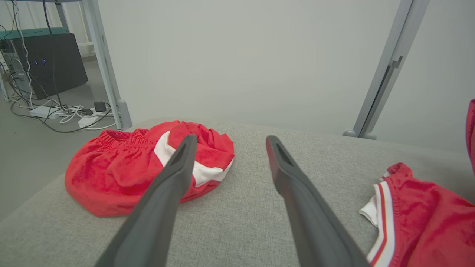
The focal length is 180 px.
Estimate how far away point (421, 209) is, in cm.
18.6
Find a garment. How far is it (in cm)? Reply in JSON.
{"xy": [426, 214], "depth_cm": 18.0}
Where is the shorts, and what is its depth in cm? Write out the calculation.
Position in the image: (122, 174)
Edge pixels: (64, 179), (234, 156)
Apparent span = sqrt((234 - 64)^2 + (179 - 156)^2) = 172 px
Actual span ≈ 21.2 cm
Distance from the camera = focal length * actual span / apparent span = 180 * 21.2 / 172 = 22.2 cm
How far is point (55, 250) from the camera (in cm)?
16.5
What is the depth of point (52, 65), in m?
1.351
